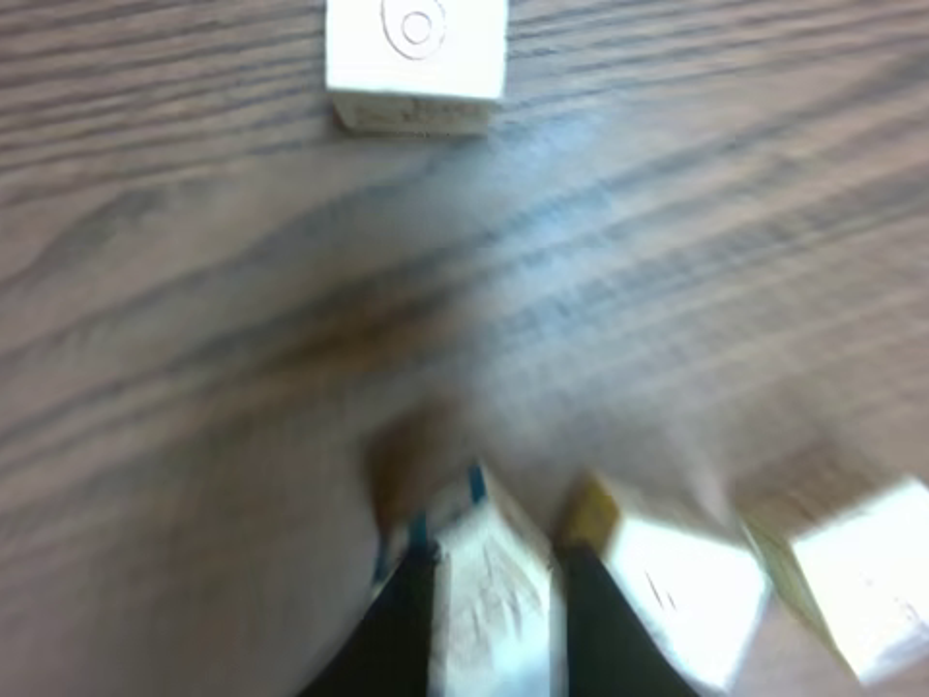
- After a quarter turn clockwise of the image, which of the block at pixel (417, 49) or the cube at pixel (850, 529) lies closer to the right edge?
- The block.
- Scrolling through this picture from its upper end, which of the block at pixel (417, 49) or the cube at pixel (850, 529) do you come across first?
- The block.
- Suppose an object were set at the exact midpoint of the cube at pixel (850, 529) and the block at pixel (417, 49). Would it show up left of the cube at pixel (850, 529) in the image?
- Yes.
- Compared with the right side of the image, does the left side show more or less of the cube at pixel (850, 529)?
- Less.
